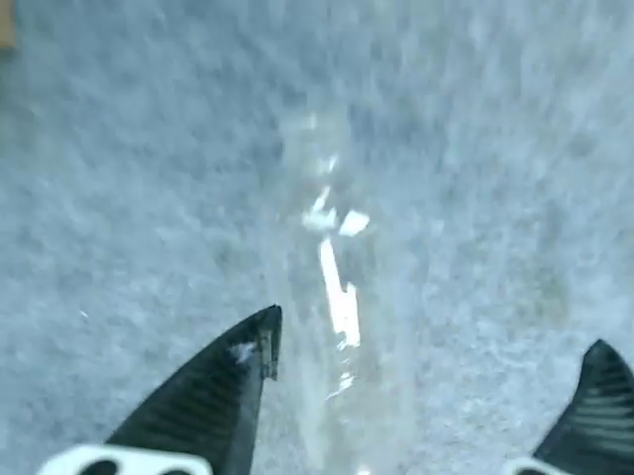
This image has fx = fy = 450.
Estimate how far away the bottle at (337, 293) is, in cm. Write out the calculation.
Real size ≈ 4.2 cm
Edges: (279, 303), (394, 285)
Apparent size = sqrt((394 - 279)^2 + (303 - 285)^2) = 116 px
Depth = focal length * real size / apparent size = 450 * 4.2 / 116 = 16.3 cm
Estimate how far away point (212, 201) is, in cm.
14.6
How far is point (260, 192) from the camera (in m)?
0.143
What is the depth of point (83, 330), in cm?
17.0
